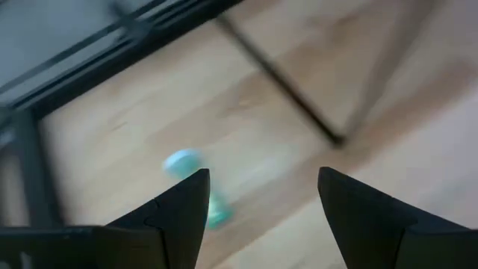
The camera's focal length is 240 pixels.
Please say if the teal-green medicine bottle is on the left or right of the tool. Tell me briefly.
Left, no doubt.
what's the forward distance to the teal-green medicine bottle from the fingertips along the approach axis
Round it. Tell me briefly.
The teal-green medicine bottle is 8 centimetres ahead.
